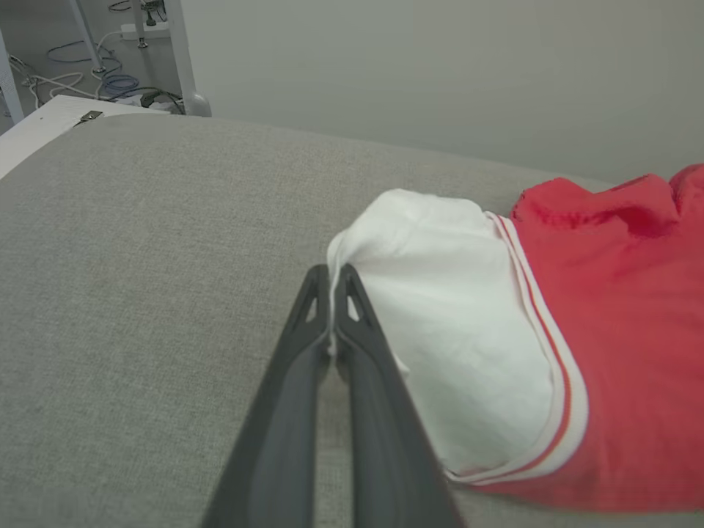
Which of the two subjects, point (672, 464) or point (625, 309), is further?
point (625, 309)

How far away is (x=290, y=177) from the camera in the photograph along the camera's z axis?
1.010 feet

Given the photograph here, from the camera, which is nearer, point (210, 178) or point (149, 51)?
point (210, 178)

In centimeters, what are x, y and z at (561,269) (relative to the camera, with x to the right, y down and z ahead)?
(14.8, 0.4, 26.6)

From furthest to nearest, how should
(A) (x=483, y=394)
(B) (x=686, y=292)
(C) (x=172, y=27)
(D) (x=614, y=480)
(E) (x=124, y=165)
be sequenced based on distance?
1. (C) (x=172, y=27)
2. (E) (x=124, y=165)
3. (B) (x=686, y=292)
4. (D) (x=614, y=480)
5. (A) (x=483, y=394)

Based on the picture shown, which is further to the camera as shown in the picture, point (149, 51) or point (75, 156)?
point (149, 51)

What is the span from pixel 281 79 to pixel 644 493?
626 mm

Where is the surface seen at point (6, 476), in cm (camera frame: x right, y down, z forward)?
(-16.1, 10.1, 14.8)

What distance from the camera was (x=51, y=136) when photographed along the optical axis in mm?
593

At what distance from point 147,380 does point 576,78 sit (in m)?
0.622

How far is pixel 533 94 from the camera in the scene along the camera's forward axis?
0.534 metres

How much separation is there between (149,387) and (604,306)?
0.927ft

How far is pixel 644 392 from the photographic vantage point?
202 millimetres

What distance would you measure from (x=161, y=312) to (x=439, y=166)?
28.2 centimetres

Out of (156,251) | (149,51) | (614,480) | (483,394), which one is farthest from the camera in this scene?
(149,51)

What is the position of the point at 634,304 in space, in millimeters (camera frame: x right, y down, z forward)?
(188, 27, 251)

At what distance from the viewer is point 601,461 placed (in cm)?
17.9

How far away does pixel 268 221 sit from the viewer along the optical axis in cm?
26.9

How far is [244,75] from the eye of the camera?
574 mm

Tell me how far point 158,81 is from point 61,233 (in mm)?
1173

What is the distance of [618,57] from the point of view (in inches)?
18.94

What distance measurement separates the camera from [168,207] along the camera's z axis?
266mm

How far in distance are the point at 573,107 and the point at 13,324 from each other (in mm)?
682
